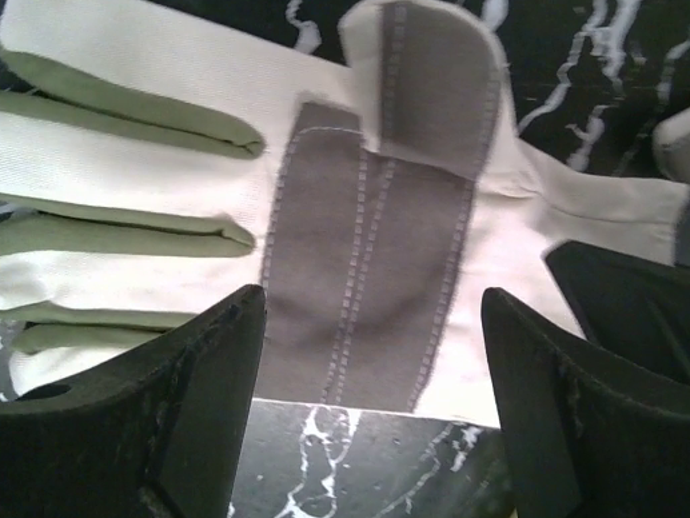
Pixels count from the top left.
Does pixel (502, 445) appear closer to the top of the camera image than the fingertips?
no

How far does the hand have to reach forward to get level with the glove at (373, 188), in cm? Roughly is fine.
6

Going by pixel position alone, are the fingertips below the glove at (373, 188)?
yes

